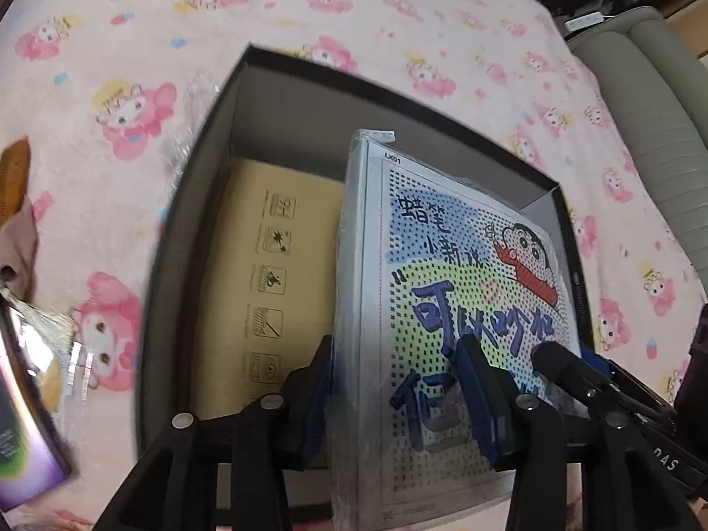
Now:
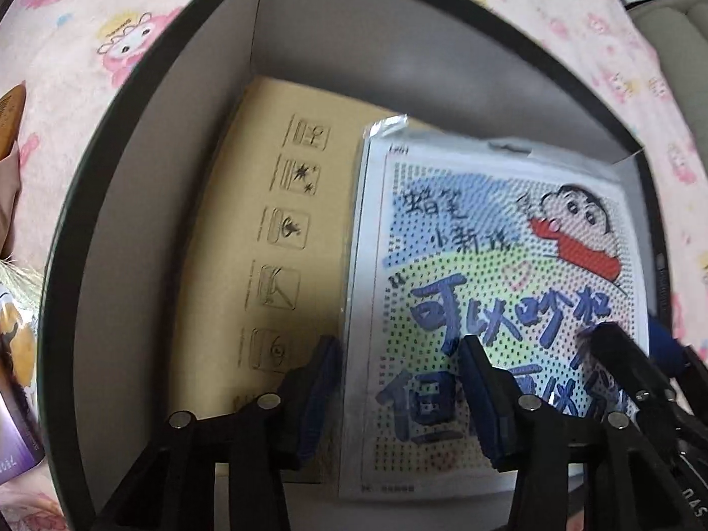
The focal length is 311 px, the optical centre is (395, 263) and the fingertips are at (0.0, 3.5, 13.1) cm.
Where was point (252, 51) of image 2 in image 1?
[233, 137]
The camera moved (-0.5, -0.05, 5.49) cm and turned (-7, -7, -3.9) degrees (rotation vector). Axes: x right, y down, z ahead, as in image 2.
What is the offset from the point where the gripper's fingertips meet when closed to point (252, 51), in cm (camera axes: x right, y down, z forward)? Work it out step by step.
Same point in image 1: (233, 137)
Lens distortion: too large to triangulate
Depth ≈ 13.6 cm
Right of the camera ≈ -8.3 cm
Down from the camera ≈ -12.4 cm
From the fingertips = (right, down, depth) − fingertips = (-8.3, -12.4, 13.6) − (0.0, 3.5, 13.1) = (-8.3, -15.9, 0.5) cm
Between the fingers? no
